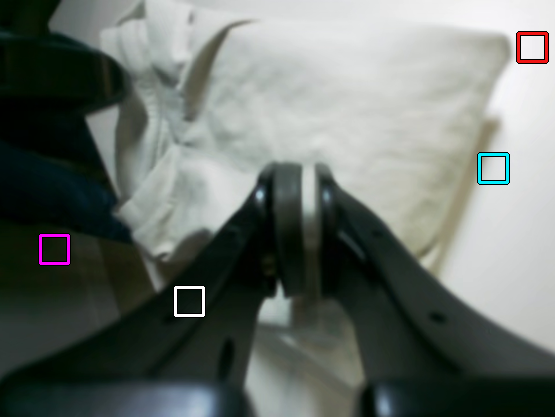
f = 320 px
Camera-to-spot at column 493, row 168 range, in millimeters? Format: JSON {"result_mm": 154}
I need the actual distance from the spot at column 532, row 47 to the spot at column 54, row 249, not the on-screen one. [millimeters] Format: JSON {"result_mm": 1853}
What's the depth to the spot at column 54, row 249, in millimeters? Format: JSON {"result_mm": 1568}
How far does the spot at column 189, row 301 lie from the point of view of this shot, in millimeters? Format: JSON {"result_mm": 64}
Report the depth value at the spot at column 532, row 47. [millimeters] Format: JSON {"result_mm": 151}
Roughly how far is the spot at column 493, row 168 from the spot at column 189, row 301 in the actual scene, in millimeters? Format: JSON {"result_mm": 162}
